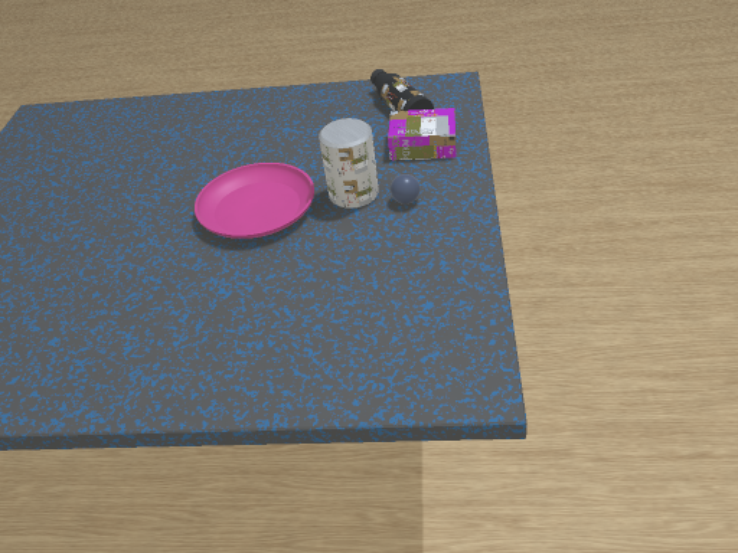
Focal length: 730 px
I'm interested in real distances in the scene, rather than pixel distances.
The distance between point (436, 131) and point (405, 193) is 0.142 m.
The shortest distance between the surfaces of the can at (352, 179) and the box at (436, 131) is 0.061 m.
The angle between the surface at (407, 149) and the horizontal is 90 deg.
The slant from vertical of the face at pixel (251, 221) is 90 deg.
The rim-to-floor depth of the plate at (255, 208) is 0.019 m.
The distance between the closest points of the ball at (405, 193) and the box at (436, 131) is 0.084 m.
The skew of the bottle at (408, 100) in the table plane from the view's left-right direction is 64 deg.
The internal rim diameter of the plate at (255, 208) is 0.169 m.
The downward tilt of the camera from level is 42 deg.
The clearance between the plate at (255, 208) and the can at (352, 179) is 0.019 m.
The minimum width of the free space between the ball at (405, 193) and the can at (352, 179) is 0.023 m.
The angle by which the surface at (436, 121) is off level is 0 deg.
